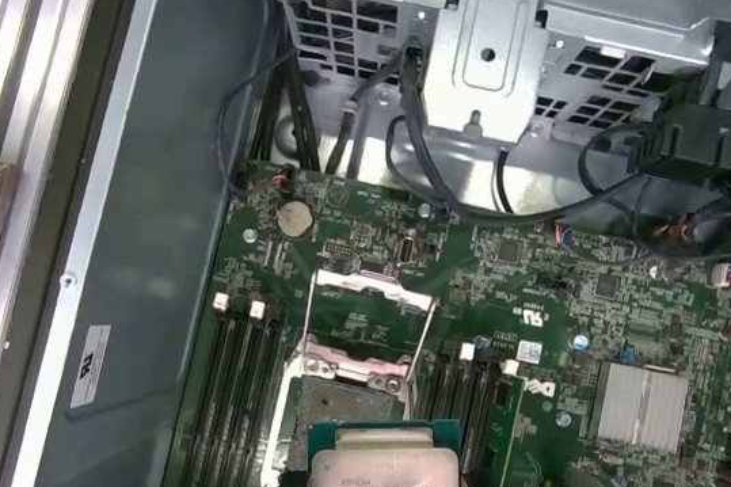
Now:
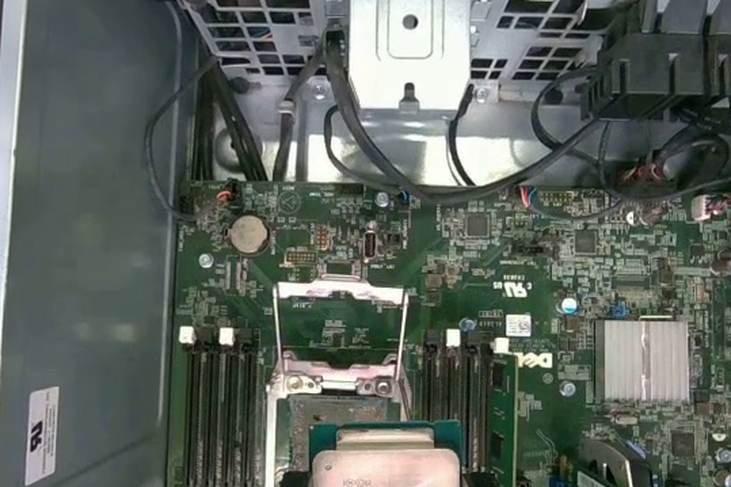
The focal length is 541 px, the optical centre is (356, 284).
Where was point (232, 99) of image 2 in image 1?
[301, 90]
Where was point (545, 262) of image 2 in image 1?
[566, 298]
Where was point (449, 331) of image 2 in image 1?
[464, 345]
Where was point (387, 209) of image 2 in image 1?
[427, 220]
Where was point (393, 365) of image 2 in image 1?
[407, 366]
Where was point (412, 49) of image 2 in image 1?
[485, 80]
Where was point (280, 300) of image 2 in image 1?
[316, 286]
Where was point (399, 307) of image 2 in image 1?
[422, 313]
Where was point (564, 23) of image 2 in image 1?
[628, 80]
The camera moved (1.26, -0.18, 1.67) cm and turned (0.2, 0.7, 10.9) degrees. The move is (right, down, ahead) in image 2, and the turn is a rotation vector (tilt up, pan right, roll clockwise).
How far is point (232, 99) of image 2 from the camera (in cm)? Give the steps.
Match in image 1: (301, 90)
Lens distortion: small
Without the rotation = (301, 90) rotated by (-0.2, -0.7, -10.9) degrees = (259, 106)
Parallax in x = 259 - 232 = 27 px
Pixels from centre = 259 - 356 = -97 px
Depth = (focal length * move right - pixels from centre * move ahead) / parallax = (541 * 1.26 - (-97) * 1.67) / 27 = (681.66 - (-161.99)) / 27 = 843.65 / 27 = 31.2 cm
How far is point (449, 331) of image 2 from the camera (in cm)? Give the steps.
Match in image 1: (464, 345)
Lens distortion: small
Without the rotation = (464, 345) rotated by (-0.2, -0.7, -10.9) degrees = (467, 326)
Parallax in x = 467 - 449 = 18 px
Pixels from centre = 467 - 356 = 111 px
Depth = (focal length * move right - pixels from centre * move ahead) / parallax = (541 * 1.26 - 111 * 1.67) / 18 = (681.66 - 185.37) / 18 = 496.29 / 18 = 27.6 cm
